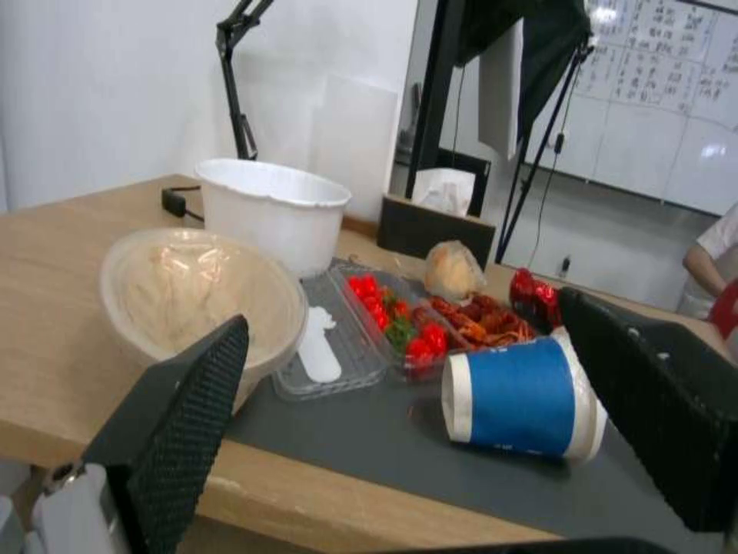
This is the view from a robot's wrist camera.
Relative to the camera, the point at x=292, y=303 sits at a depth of 30 cm.
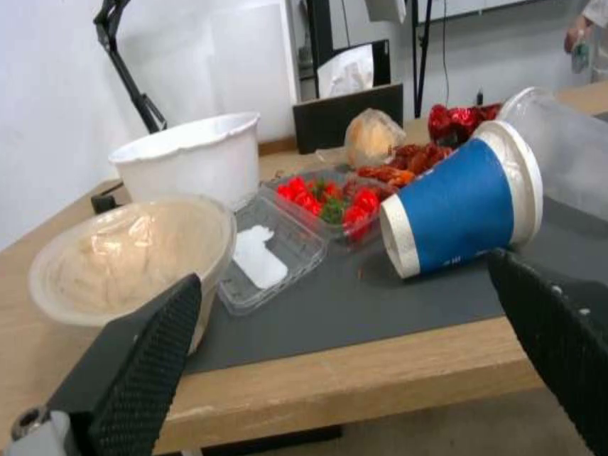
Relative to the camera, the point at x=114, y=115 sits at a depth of 80 cm.
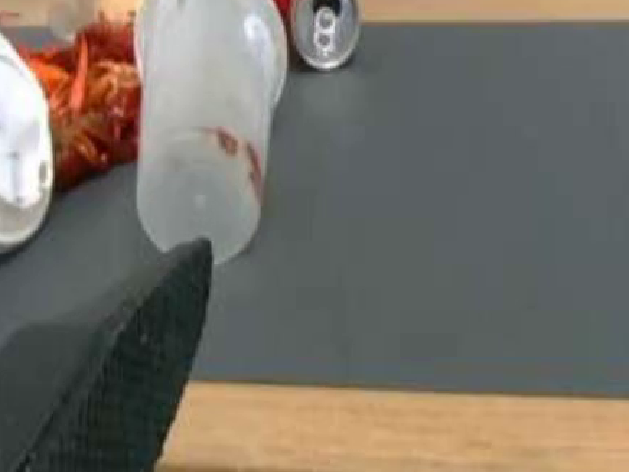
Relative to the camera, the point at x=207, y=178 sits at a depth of 33 cm.
